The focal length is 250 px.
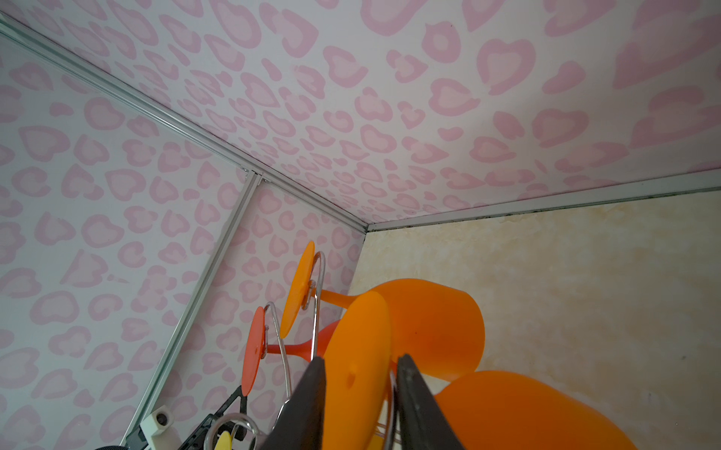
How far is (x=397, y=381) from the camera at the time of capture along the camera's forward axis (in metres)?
0.089

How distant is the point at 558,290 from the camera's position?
35.0 centimetres

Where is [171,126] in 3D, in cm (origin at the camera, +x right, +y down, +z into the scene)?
(-47.7, -23.9, 64.3)

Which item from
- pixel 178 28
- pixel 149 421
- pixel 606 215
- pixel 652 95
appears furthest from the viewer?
pixel 178 28

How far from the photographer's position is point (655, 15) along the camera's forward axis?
202 mm

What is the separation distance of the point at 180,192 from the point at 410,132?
0.605 meters

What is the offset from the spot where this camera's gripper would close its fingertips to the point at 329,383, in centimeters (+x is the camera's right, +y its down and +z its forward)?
(-1.5, 2.9, 4.2)

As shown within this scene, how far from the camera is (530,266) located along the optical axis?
0.392m

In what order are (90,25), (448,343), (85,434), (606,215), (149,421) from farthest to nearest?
(85,434), (90,25), (149,421), (606,215), (448,343)

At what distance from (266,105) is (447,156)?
0.358 metres

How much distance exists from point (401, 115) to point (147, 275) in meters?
0.685

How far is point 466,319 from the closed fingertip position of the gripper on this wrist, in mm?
151

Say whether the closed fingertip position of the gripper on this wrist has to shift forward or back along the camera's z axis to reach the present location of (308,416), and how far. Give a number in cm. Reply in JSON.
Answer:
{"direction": "back", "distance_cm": 2.8}

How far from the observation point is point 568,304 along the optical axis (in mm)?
335

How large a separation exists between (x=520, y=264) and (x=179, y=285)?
76.6cm

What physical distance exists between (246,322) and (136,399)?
271mm

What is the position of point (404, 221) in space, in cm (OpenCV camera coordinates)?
(13.3, -1.4, 72.8)

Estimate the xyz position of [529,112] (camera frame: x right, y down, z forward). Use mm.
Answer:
(212, -133, 313)

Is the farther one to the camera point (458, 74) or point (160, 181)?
point (160, 181)

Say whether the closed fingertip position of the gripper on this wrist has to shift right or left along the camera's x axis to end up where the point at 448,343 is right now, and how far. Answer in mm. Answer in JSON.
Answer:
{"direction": "right", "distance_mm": 74}

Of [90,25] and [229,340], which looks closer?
[90,25]

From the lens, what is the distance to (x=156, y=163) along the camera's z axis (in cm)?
63.7

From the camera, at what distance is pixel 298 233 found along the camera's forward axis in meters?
0.816

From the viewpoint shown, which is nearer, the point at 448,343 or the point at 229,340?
the point at 448,343

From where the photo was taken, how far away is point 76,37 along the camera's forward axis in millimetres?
502

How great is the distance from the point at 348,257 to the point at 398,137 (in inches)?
20.99

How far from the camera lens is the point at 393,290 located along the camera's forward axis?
0.716 feet
